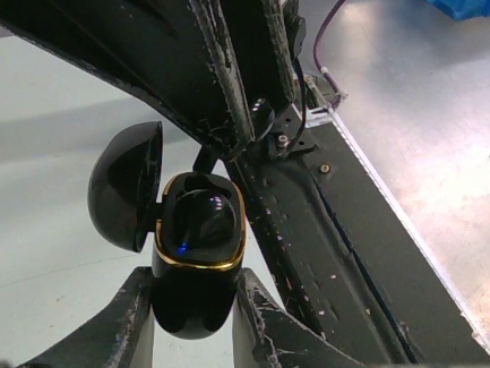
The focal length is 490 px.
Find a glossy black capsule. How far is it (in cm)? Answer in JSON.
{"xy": [125, 177], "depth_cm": 11.5}
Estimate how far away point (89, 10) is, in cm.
12.7
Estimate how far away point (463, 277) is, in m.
0.426
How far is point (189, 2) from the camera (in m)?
0.110
